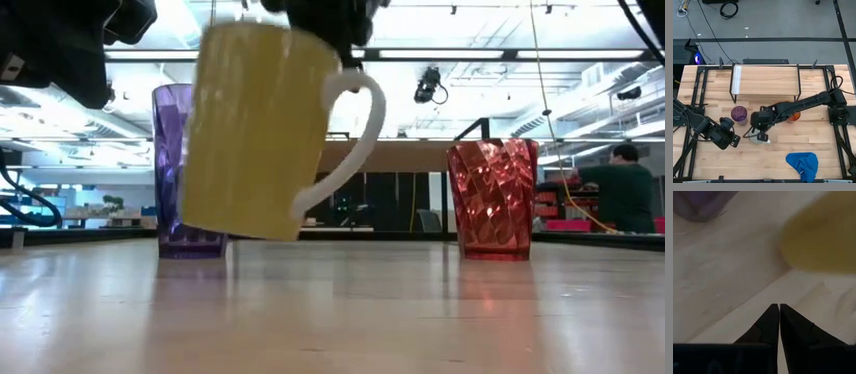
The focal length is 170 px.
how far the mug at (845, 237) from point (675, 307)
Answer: 18.6 cm
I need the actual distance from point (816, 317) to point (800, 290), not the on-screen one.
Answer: 5.7 cm
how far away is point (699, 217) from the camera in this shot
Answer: 18.4 cm
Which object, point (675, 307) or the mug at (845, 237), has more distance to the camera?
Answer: Point (675, 307)
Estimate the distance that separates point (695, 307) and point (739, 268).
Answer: 7.2 cm
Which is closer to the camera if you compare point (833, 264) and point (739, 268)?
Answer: Point (833, 264)
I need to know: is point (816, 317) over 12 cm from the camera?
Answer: Yes
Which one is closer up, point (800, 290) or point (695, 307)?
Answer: Point (695, 307)
